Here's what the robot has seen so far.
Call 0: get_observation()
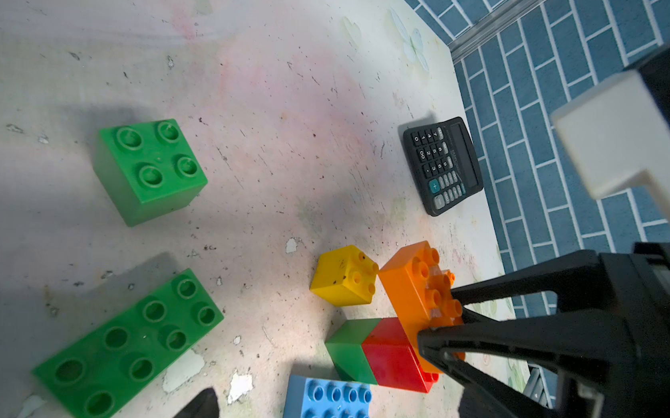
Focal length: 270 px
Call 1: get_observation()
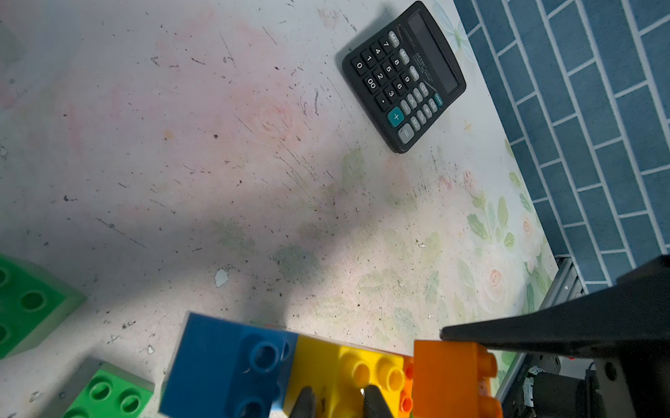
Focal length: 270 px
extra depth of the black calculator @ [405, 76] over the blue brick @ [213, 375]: 25.2 cm
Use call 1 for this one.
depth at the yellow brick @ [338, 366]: 8.4 cm
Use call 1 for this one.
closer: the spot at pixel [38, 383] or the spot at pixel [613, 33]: the spot at pixel [38, 383]
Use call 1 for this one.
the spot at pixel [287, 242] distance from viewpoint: 23.2 cm
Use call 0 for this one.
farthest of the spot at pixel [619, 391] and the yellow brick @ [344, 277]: the yellow brick @ [344, 277]
